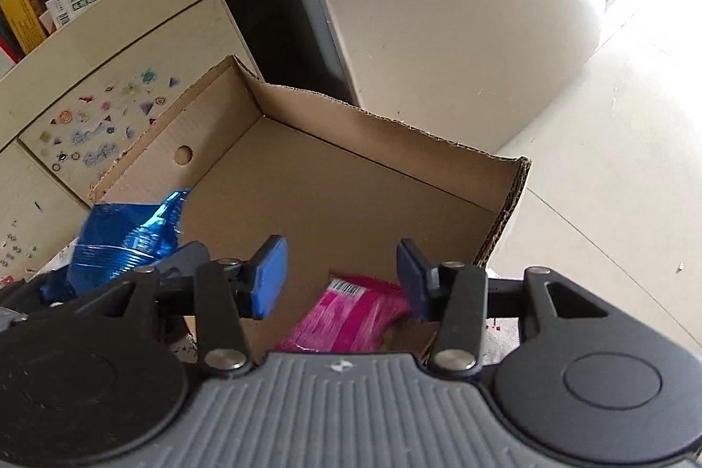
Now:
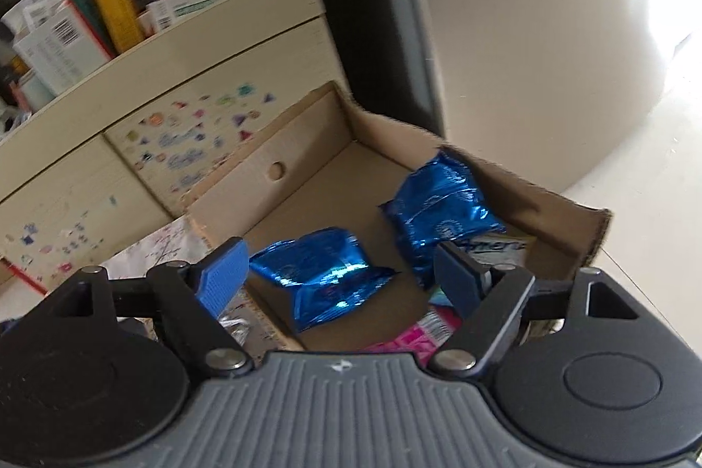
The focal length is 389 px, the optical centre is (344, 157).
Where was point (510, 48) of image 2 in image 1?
[417, 2]
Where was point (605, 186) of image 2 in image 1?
[545, 139]
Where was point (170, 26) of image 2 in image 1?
[68, 21]
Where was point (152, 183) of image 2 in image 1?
[72, 183]
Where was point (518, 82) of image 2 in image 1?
[430, 37]
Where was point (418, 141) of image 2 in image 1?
[320, 107]
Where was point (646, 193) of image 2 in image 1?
[589, 143]
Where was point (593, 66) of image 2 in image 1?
[515, 16]
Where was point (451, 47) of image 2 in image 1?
[349, 6]
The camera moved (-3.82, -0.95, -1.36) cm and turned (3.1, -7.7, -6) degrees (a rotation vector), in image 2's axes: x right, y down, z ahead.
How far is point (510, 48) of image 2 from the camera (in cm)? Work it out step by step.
Match in image 1: (417, 2)
Lens distortion: too large to triangulate
Estimated depth ≈ 36.6 cm
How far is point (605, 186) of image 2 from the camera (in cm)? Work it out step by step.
Match in image 1: (545, 139)
Lens distortion: too large to triangulate
Estimated depth ≈ 61.1 cm
